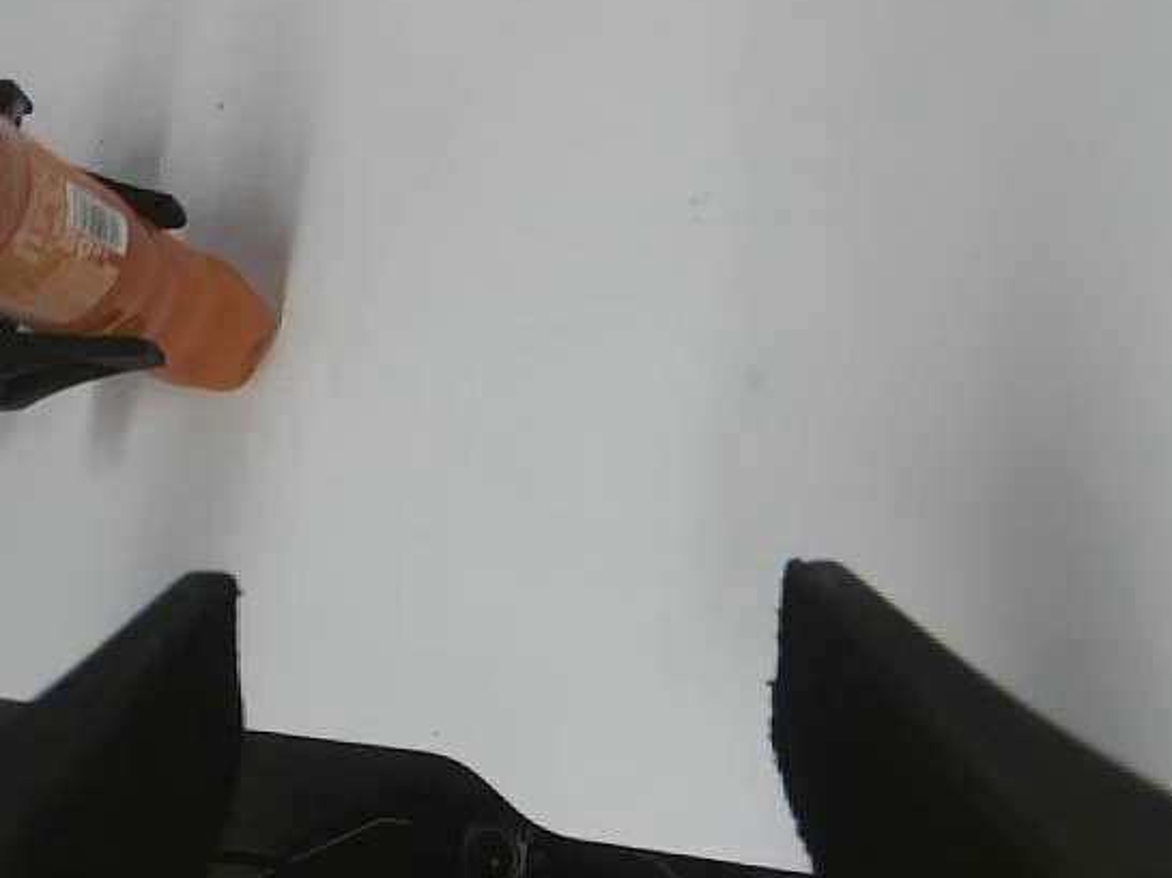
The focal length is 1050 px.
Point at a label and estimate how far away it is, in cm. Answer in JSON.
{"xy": [59, 263], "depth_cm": 36.3}
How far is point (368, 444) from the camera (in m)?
0.47
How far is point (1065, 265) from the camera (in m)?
0.40
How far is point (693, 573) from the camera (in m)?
0.42
